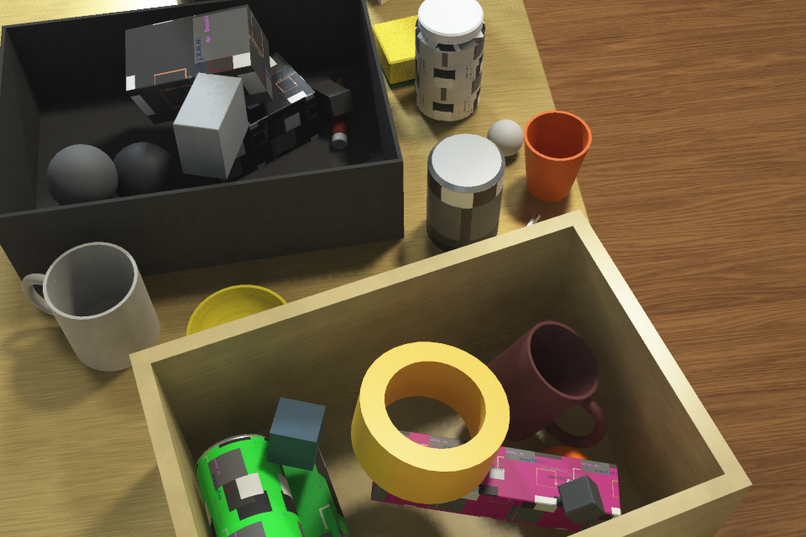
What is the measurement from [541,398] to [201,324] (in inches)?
13.49

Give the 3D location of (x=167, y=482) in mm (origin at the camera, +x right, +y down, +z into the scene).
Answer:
(-164, 149, 679)

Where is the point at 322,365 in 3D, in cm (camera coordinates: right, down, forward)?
(-6.8, 8.3, 83.2)

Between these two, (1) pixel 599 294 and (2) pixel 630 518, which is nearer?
(2) pixel 630 518

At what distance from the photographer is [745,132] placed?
212.3 centimetres

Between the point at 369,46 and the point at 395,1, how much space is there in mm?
219

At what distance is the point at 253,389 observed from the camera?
821 millimetres

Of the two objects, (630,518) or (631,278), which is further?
(631,278)

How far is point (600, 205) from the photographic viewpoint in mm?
2011

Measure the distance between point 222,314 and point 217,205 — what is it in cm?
10.8

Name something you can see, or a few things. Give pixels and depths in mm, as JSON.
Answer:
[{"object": "cup", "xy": [557, 143], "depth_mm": 1032}]

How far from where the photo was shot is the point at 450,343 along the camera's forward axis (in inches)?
34.89

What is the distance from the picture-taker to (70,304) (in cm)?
92.6

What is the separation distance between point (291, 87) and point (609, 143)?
1.215m

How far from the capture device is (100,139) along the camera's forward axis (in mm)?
1087

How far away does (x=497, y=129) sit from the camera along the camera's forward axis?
1.045 m

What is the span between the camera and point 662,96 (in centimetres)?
218.6

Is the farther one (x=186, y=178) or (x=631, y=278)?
(x=631, y=278)
